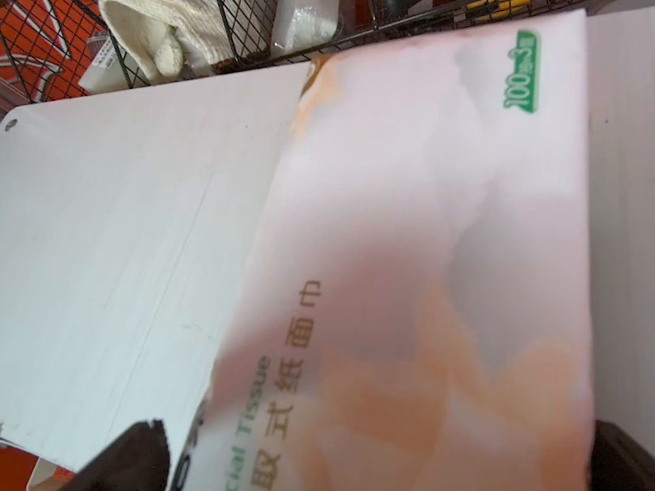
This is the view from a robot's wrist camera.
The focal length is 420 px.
To line the tool tip up with the white tissue box at pixel (432, 245), do you move up or down in the image?
A. up B. down
Answer:
A.
For alignment with the white tissue box at pixel (432, 245), is a left correction of the hand required?
A. No B. Yes
Answer:
A.
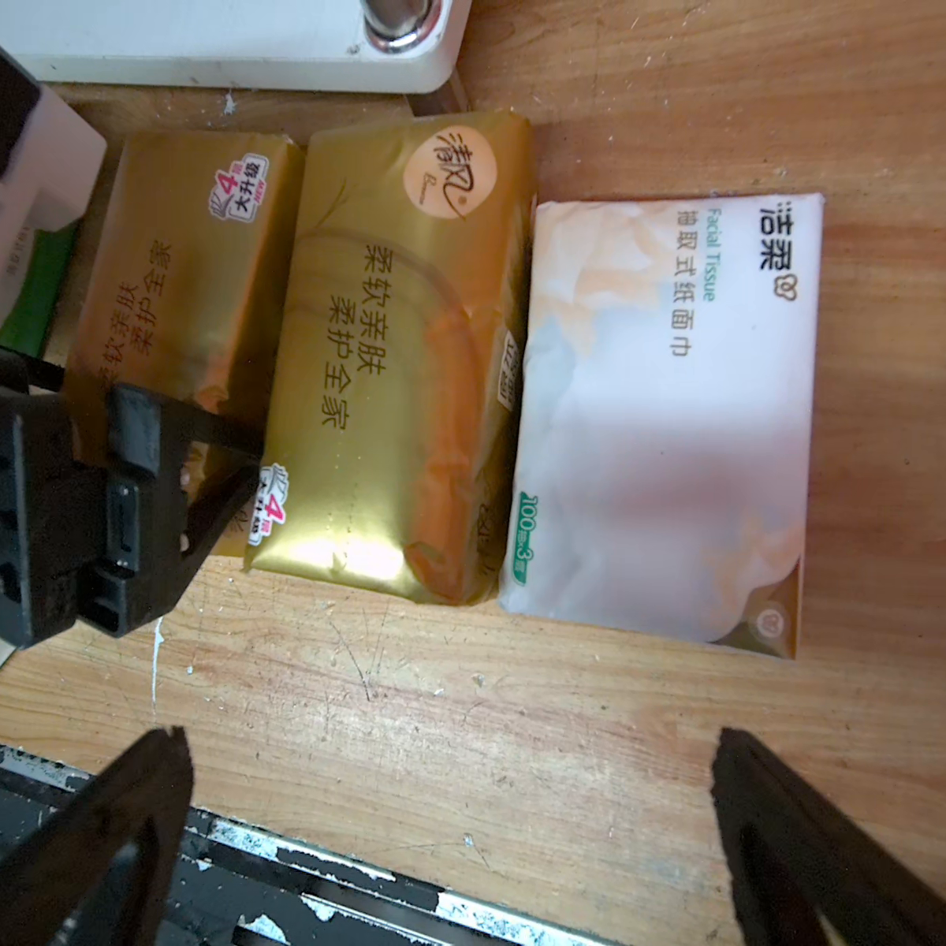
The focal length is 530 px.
To line the tool tip up with the white pack at pixel (668, 411), do you move up or down in the image?
A. up B. down
Answer:
A.
For alignment with the white pack at pixel (668, 411), is a left correction of the hand required?
A. Yes B. No
Answer:
B.
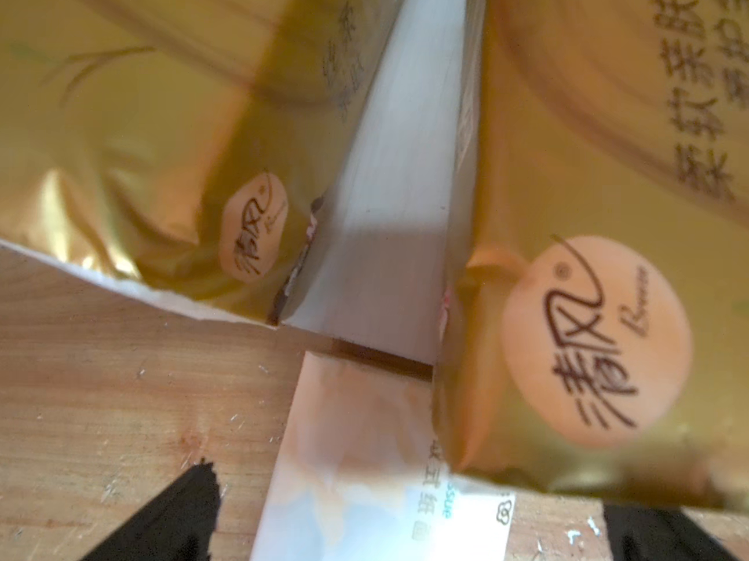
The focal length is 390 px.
To line the tool tip up with the white tissue box at pixel (371, 527), do you move up or down in the image?
A. down B. up
Answer:
A.
For alignment with the white tissue box at pixel (371, 527), is a left correction of the hand required?
A. No B. Yes
Answer:
B.
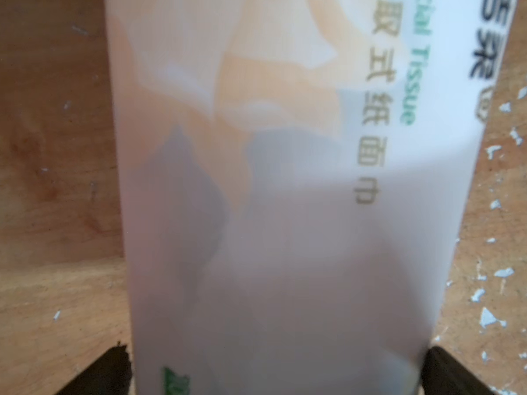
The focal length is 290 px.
To line the tool tip up with the near-shelf pack at pixel (292, 166), do you move up or down in the image?
A. up B. down
Answer:
A.
